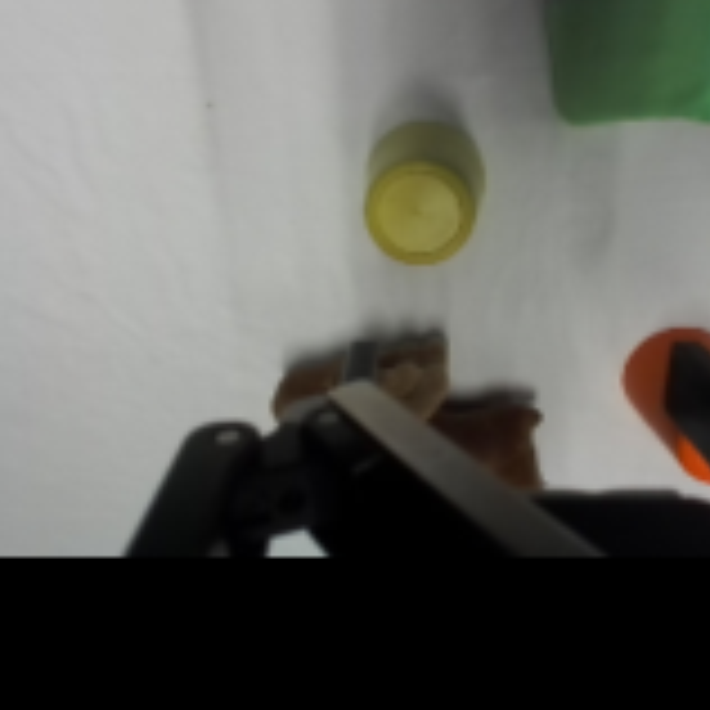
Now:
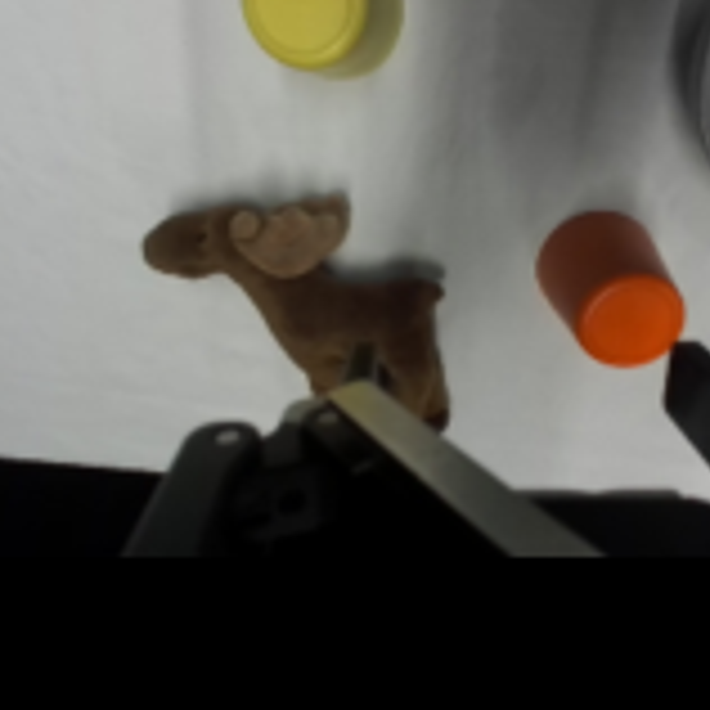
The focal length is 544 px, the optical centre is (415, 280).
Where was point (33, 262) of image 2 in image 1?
[160, 413]
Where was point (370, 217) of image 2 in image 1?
[465, 351]
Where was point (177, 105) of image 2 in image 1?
[288, 272]
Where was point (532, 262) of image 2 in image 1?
[617, 377]
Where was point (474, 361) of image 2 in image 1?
[568, 467]
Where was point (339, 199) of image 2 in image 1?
[437, 339]
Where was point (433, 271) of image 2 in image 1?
[525, 394]
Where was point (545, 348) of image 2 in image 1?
[635, 450]
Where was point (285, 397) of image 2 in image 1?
hidden
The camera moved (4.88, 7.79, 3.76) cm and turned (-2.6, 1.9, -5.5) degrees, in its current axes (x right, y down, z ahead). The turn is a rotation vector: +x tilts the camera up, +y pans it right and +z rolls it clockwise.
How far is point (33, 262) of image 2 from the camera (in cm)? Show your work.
Match in image 1: (160, 413)
Lens distortion: small
Corrected for the turn = (160, 413) rotated by (2.6, -1.9, 5.5) degrees = (130, 363)
Shift in y = 363 - 262 = 101 px
Pixels from centre = 363 - 280 = 83 px
Depth = (focal length * move down - pixels from centre * move ahead) / shift = (544 * 7.79 - 83 * 3.76) / 101 = (4237.76 - 312.08) / 101 = 3925.68 / 101 = 38.9 cm
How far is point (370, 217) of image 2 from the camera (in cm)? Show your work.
Match in image 1: (465, 351)
Lens distortion: small
Corrected for the turn = (465, 351) rotated by (2.6, -1.9, 5.5) degrees = (441, 329)
Shift in y = 329 - 217 = 112 px
Pixels from centre = 329 - 280 = 49 px
Depth = (focal length * move down - pixels from centre * move ahead) / shift = (544 * 7.79 - 49 * 3.76) / 112 = (4237.76 - 184.24) / 112 = 4053.52 / 112 = 36.2 cm
